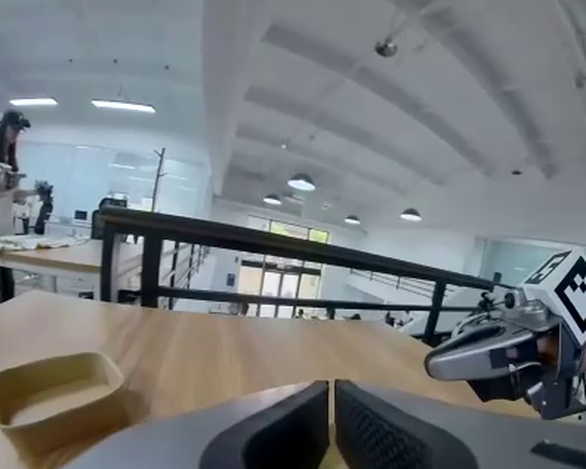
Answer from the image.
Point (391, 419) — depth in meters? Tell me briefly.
0.05 meters.
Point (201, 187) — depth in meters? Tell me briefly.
5.07 meters.
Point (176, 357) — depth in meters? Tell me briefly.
0.36 meters.
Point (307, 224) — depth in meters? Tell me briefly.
7.08 meters.
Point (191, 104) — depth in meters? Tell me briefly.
4.22 meters.
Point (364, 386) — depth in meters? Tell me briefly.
0.09 meters.
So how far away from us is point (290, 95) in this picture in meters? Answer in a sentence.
Its depth is about 3.95 meters.
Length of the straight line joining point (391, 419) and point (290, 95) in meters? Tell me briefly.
approx 4.71 meters
